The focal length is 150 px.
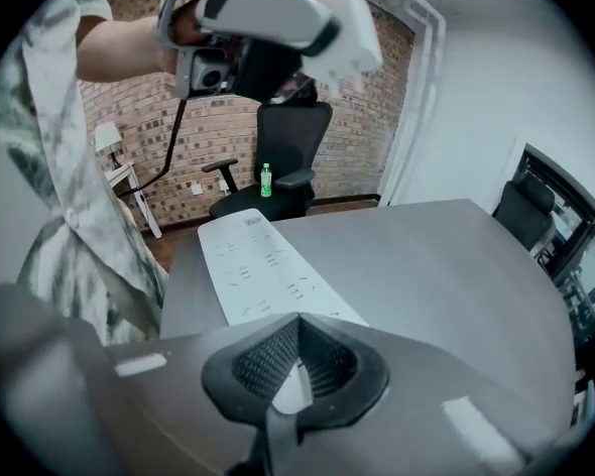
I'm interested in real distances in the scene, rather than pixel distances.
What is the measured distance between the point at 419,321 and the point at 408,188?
68.88 inches

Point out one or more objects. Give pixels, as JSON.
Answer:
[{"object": "grey bench", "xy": [448, 256]}, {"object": "long white power strip", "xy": [260, 267]}]

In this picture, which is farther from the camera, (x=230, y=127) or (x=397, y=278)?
(x=230, y=127)

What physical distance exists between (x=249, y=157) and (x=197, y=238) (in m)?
1.15

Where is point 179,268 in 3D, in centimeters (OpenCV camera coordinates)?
(-14.6, 3.8, 15.9)

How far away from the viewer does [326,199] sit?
1.67 metres

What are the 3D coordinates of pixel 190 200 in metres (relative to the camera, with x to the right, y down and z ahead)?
(-0.922, -0.326, 1.139)

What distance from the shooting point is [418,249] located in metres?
0.21

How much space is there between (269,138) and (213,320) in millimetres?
963

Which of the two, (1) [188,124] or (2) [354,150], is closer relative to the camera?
(1) [188,124]

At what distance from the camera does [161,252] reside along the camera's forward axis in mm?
1054

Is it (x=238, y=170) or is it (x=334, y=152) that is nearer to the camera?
(x=238, y=170)

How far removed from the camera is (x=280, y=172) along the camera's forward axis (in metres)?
0.87

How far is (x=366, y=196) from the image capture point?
1870 mm

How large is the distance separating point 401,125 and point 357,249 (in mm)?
1977

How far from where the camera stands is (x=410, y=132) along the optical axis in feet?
3.47

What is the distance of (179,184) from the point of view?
1.02 metres

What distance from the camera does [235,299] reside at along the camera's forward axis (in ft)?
0.45
